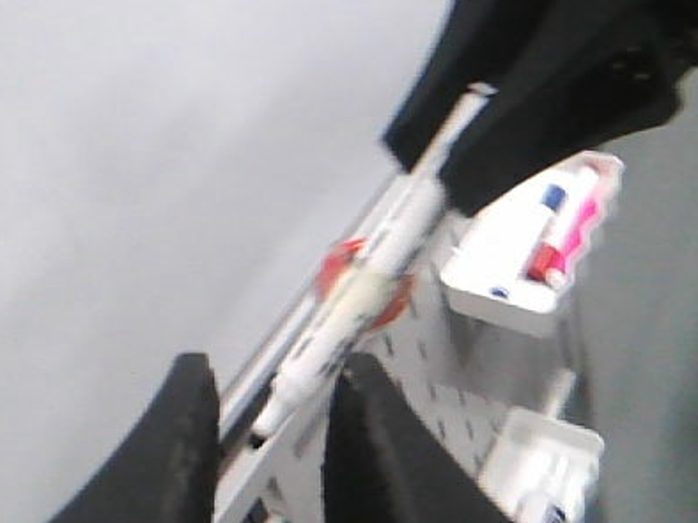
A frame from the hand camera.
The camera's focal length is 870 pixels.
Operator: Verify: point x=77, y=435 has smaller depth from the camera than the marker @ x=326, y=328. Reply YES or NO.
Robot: NO.
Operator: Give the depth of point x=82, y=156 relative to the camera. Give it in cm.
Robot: 34.0 centimeters.
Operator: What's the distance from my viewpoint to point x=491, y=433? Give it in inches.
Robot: 32.4 inches.
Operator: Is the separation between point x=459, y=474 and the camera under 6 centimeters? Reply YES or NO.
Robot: NO.
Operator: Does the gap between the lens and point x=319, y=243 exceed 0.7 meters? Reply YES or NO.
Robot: NO.
